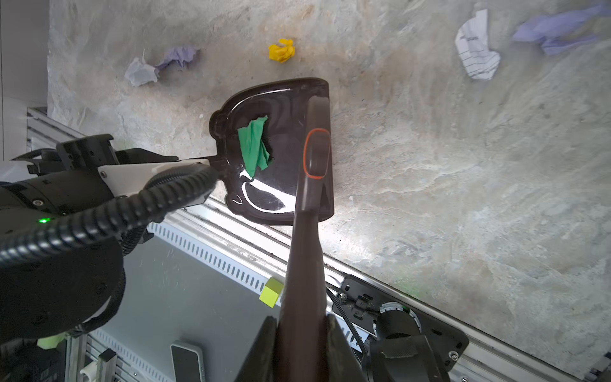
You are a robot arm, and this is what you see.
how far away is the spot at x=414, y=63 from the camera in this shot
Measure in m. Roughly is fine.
0.29 meters.
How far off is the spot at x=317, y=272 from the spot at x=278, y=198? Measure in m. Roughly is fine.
0.19 meters.
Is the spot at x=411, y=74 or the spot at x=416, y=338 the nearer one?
The spot at x=416, y=338.
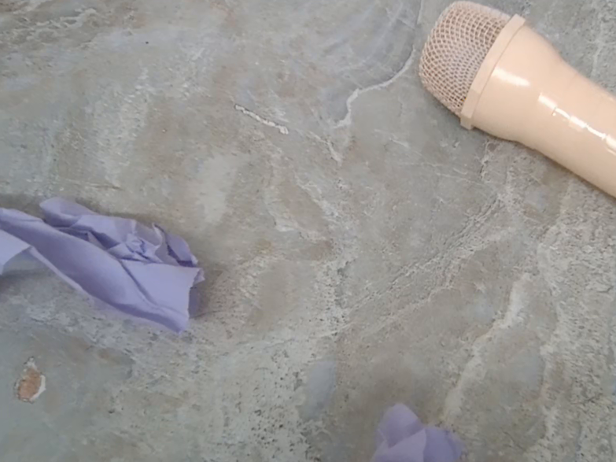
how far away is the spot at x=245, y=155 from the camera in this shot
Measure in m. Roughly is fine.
0.23 meters.
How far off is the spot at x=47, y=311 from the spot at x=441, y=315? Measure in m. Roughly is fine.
0.13 meters.
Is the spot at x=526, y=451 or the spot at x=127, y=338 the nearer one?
The spot at x=526, y=451.
